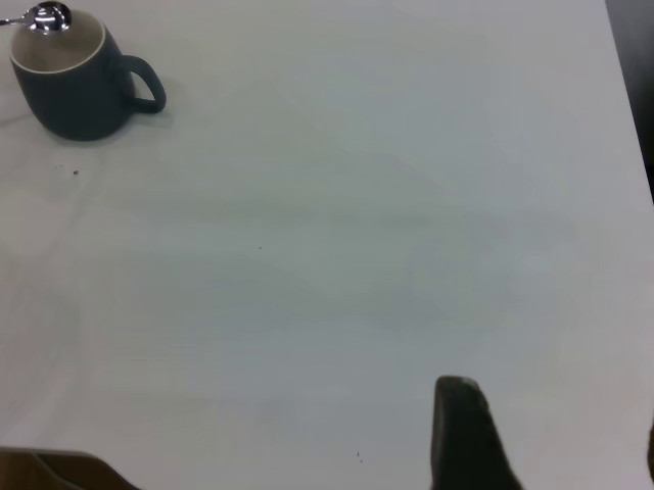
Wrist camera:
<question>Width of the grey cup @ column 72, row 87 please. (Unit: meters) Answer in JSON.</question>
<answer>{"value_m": 0.094}</answer>
